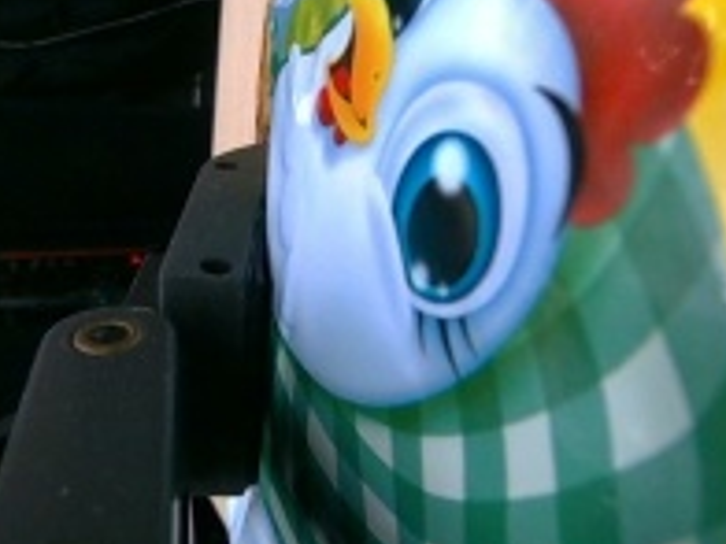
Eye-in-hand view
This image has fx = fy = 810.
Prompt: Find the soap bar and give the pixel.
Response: soap bar not found

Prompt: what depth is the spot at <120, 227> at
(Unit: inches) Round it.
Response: 78 in

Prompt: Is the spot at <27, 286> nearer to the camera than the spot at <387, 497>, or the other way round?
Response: the spot at <387, 497>

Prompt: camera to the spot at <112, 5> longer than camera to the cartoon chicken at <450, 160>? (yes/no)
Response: yes

